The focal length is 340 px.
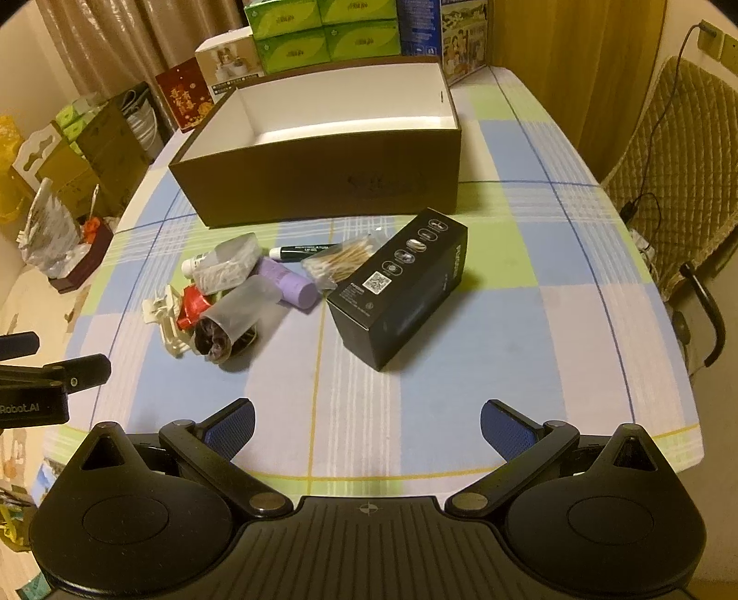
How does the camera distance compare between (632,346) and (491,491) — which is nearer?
(491,491)

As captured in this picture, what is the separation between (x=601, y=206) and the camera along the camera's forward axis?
0.375 meters

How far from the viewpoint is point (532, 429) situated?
0.094 m

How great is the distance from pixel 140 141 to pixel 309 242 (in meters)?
1.428

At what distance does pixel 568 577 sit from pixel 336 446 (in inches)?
10.06

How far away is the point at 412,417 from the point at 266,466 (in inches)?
5.22

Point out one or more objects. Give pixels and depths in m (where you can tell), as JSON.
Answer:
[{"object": "dark tube", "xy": [306, 251], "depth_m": 0.375}, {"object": "quilted chair", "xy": [668, 153]}, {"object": "black carton", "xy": [401, 286], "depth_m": 0.250}, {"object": "purple tube", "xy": [288, 284], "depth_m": 0.332}, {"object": "brown open box", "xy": [322, 184], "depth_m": 0.367}]

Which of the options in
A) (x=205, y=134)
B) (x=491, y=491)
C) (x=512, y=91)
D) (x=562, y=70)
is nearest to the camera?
(x=491, y=491)

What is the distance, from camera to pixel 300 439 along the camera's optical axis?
10.98 inches

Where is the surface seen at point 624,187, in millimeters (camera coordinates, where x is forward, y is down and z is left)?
(739, -373, -740)

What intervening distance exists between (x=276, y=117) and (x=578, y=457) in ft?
2.067

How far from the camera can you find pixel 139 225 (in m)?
0.478

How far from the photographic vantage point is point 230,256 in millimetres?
335

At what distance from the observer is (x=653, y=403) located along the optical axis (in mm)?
238

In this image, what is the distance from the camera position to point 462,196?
406 mm

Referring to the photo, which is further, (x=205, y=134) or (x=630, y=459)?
(x=205, y=134)

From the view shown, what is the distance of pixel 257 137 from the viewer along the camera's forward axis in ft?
1.795

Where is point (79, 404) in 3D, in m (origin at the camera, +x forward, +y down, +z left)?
(0.317, 0.113, 0.375)
